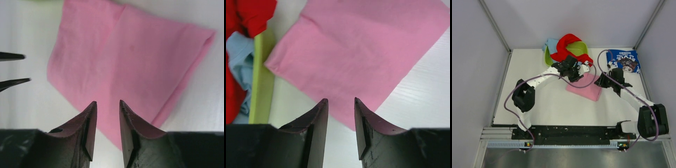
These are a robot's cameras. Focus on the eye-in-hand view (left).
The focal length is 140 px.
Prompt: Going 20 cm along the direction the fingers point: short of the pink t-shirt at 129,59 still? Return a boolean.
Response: false

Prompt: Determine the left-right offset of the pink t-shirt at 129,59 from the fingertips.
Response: 3.4 cm to the right

